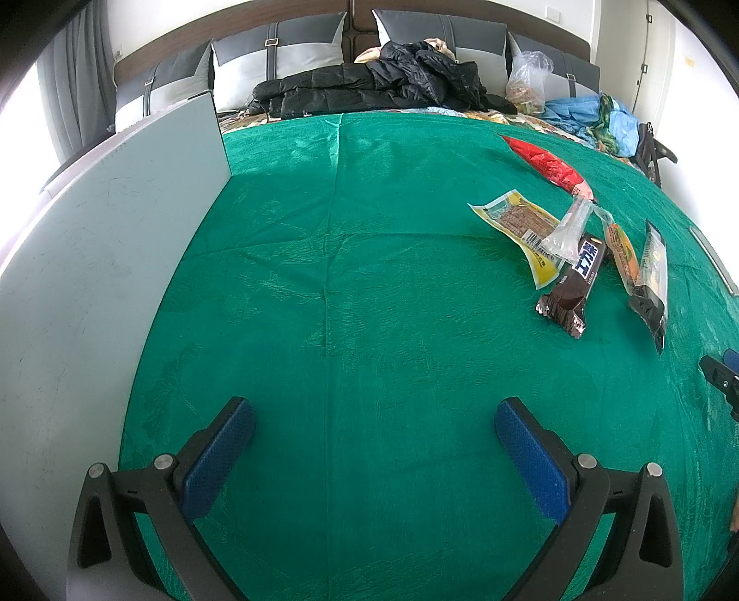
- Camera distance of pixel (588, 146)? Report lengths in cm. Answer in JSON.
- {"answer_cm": 66.3}
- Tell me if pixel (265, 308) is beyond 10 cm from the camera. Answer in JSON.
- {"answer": true}
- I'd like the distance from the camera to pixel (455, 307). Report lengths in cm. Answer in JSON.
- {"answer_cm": 14.2}
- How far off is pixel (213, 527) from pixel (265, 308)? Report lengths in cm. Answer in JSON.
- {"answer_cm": 11.1}
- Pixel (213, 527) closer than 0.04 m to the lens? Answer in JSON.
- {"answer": false}
